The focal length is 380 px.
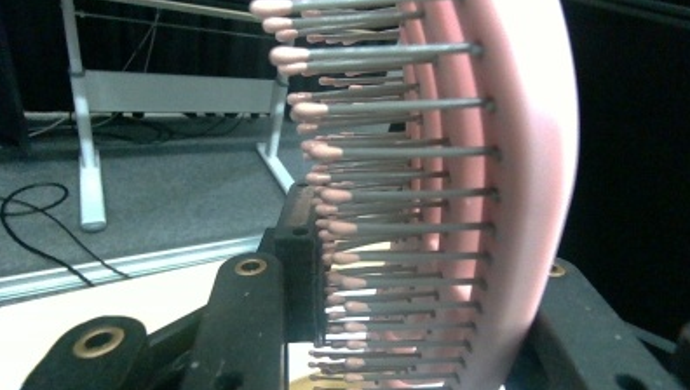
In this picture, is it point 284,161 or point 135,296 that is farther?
point 284,161

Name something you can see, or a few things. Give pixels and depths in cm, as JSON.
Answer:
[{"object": "brush", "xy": [460, 195], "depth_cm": 6.1}]

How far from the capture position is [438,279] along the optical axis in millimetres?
68

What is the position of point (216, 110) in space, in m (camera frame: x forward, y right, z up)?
(1.598, -0.542, 0.358)

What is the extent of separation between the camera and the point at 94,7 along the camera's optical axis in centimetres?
130.4

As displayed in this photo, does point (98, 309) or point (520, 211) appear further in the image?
point (98, 309)

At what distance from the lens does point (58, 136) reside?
1570 millimetres

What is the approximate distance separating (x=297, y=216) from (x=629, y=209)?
1075 mm

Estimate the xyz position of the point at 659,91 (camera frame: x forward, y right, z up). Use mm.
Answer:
(840, 699, 230)

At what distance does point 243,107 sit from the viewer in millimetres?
1645

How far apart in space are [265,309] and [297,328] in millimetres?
24

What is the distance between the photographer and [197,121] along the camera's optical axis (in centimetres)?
198.2

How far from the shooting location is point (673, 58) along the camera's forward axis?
0.82m

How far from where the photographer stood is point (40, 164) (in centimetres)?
140.0

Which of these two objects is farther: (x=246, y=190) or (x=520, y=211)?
(x=246, y=190)

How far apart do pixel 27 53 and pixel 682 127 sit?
1.96m

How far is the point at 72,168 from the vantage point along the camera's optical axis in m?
1.43

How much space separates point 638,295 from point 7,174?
1.97 m
